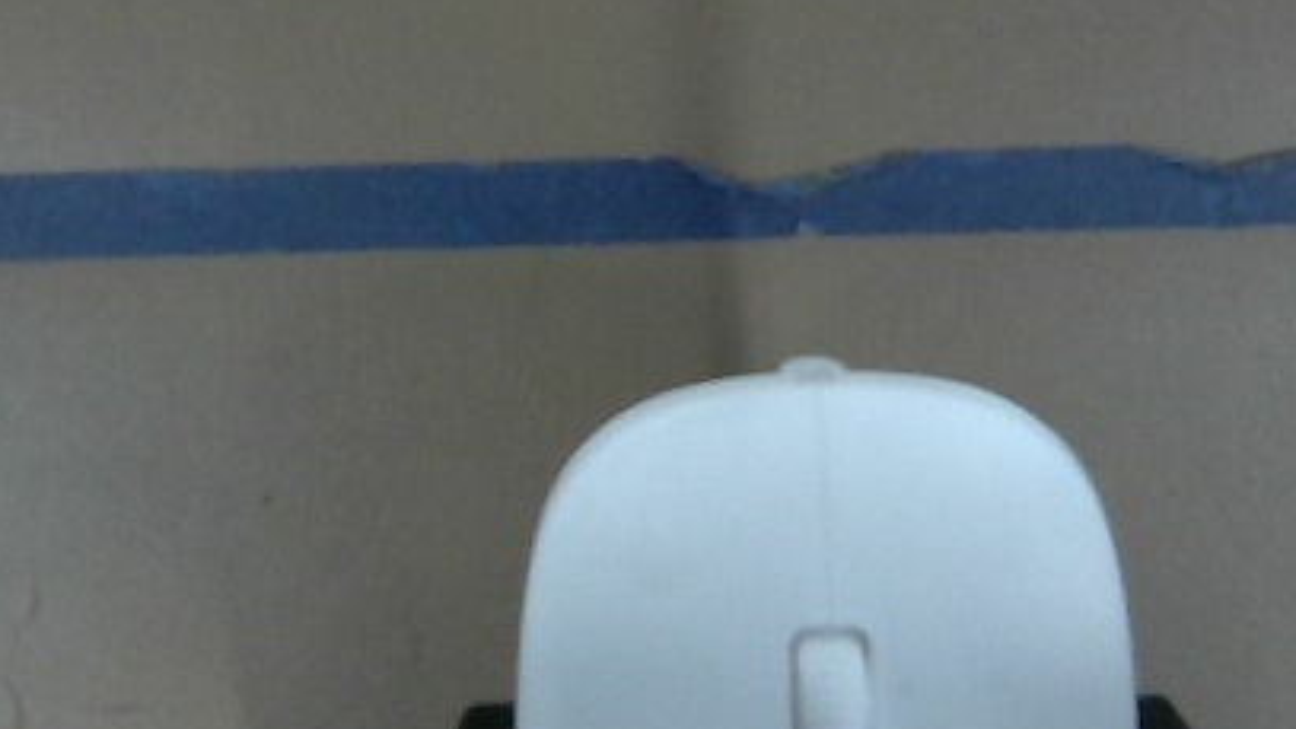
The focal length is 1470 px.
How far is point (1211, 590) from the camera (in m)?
0.187
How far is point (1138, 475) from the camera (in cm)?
18.4
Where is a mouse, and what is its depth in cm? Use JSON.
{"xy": [829, 689], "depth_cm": 13.1}
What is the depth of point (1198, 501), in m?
0.185
